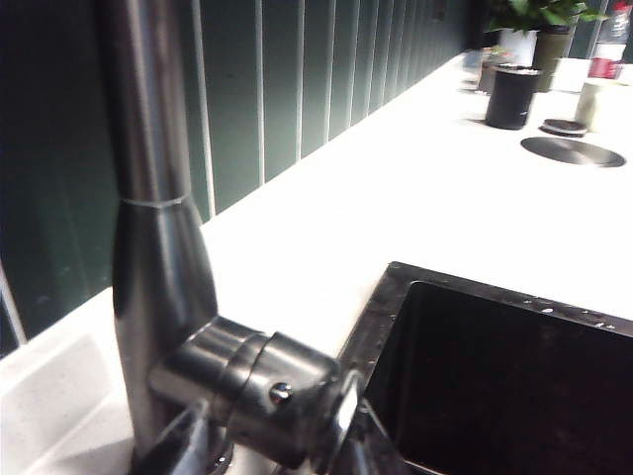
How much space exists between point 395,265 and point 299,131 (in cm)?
16.8

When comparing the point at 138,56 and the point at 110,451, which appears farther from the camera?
the point at 110,451

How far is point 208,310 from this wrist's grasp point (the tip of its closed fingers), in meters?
0.094

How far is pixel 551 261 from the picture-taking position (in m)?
0.436

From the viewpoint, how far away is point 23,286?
206 millimetres

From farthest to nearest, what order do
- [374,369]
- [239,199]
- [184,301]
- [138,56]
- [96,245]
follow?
1. [239,199]
2. [374,369]
3. [96,245]
4. [184,301]
5. [138,56]

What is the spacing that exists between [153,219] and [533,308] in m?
0.304

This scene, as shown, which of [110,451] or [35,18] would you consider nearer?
[35,18]

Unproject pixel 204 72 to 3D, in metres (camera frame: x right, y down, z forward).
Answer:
(-0.078, -0.108, 0.293)

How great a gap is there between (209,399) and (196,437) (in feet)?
0.284

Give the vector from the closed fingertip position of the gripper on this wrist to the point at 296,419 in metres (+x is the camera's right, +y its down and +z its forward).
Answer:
(0.000, 0.023, 0.057)

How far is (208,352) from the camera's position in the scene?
0.563 ft

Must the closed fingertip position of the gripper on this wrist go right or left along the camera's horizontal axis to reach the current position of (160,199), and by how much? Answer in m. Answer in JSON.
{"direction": "left", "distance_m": 0.048}

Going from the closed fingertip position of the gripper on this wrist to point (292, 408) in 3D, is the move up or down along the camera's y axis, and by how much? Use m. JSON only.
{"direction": "down", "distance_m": 0.020}

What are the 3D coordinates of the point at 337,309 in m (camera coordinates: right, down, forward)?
(0.010, 0.055, 0.349)

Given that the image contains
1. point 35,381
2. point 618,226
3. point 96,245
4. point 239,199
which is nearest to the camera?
point 35,381

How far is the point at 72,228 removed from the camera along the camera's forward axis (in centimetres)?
22.5

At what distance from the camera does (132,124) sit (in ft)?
0.464

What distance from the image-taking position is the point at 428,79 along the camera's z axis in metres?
1.149

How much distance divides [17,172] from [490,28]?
1.622 meters

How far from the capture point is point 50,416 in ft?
0.723

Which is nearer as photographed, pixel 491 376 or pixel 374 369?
pixel 374 369

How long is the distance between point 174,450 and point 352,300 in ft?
0.937

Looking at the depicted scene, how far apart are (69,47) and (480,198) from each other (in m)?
0.478

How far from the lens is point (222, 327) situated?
0.181m

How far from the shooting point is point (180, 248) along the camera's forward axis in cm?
16.5

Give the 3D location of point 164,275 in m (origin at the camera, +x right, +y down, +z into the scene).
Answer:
(-0.058, 0.013, 0.164)
